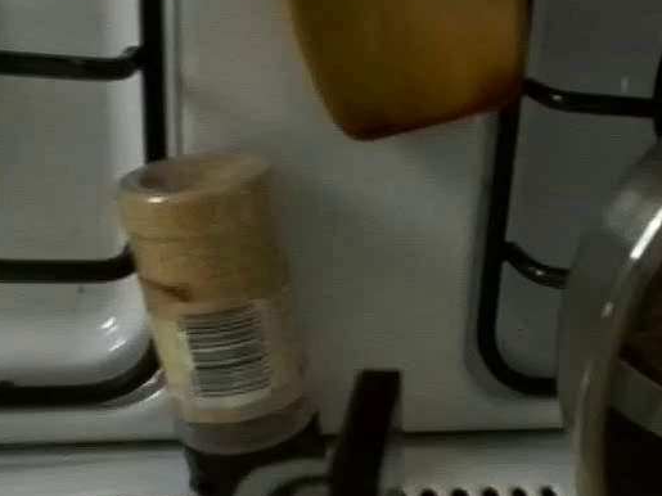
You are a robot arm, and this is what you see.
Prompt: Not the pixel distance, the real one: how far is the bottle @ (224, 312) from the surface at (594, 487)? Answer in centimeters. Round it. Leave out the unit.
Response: 12

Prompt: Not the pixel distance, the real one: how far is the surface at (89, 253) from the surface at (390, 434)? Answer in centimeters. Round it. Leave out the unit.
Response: 22

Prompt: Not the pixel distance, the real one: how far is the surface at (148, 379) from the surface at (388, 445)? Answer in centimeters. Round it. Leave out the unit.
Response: 20

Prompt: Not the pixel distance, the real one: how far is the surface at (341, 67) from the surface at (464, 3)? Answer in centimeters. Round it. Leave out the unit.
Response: 4

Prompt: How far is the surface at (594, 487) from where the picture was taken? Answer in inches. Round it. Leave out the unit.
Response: 8

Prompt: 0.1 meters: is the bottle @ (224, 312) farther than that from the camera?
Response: Yes

